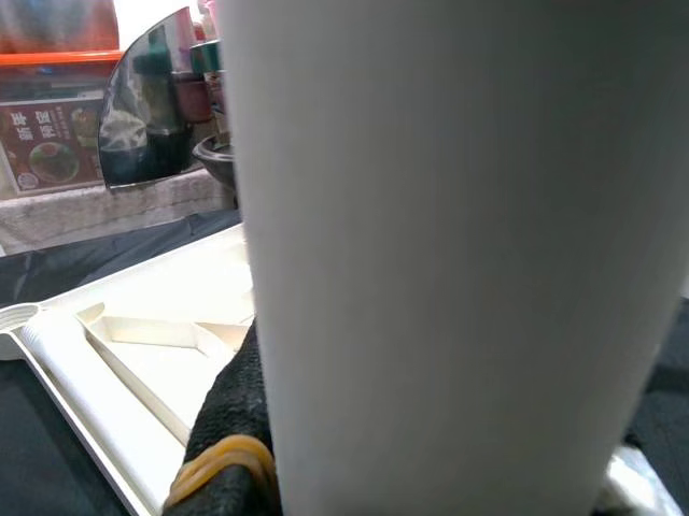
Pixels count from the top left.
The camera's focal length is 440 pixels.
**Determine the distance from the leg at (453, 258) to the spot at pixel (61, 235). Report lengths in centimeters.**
Approximately 113.3cm.

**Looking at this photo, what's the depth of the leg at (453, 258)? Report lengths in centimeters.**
Approximately 4.6cm.

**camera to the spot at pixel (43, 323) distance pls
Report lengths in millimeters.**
Approximately 417mm.

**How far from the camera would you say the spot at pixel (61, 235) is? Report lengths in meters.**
Approximately 0.973m.

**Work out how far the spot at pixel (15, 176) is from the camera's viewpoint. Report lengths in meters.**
Approximately 0.935m.

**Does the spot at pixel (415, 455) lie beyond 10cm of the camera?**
Nope.

